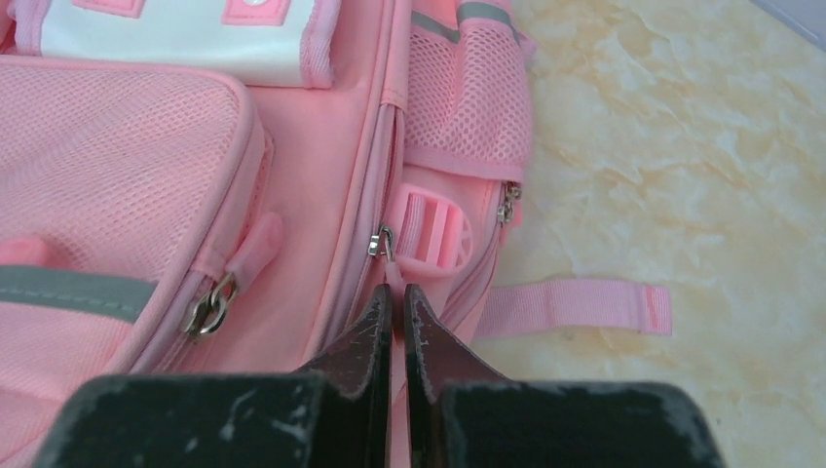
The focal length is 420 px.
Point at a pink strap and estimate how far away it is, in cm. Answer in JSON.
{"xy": [575, 307], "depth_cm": 22.9}
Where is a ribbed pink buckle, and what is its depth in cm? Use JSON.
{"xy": [435, 232], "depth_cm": 14.8}
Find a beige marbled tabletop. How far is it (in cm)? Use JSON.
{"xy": [682, 146], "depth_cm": 25.6}
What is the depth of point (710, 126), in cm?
26.0
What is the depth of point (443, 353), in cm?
8.6
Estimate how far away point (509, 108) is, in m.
0.164
